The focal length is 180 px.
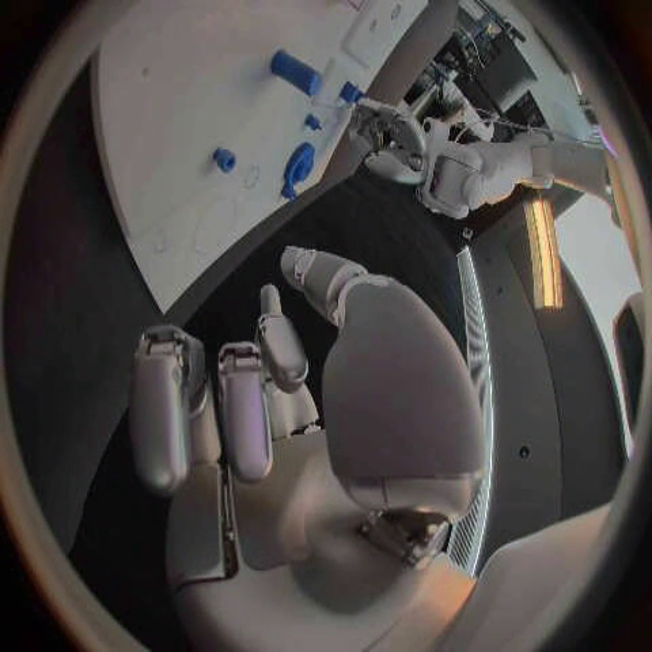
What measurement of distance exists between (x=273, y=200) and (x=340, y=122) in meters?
0.170

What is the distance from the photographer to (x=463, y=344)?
4.951 ft

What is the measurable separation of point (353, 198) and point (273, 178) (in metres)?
1.280

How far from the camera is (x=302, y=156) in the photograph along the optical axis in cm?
21.7

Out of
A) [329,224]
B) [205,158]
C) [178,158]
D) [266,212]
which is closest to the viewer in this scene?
[178,158]

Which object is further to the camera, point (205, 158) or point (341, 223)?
point (341, 223)

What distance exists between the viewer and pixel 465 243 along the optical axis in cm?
220.2

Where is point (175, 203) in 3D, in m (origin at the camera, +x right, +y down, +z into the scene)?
(-0.108, -0.074, 0.101)

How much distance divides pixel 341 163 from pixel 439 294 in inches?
59.44

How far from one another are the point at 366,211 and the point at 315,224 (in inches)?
22.76

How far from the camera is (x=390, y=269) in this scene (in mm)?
1208

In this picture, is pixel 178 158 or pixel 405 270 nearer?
pixel 178 158

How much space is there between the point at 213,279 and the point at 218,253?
0.201 feet

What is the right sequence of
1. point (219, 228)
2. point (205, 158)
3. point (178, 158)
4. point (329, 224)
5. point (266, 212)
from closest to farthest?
point (178, 158)
point (205, 158)
point (219, 228)
point (266, 212)
point (329, 224)

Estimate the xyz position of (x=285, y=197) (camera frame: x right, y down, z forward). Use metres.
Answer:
(-0.055, -0.168, 0.271)

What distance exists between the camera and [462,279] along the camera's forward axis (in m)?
1.997

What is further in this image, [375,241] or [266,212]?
[375,241]

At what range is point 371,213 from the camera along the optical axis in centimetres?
133.2

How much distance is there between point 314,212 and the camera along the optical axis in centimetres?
99.2

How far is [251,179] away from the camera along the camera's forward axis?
0.177 metres

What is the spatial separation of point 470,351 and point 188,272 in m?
2.042

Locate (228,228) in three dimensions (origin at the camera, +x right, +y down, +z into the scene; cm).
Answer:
(-11.4, -9.8, 20.3)

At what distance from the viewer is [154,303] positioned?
152 millimetres
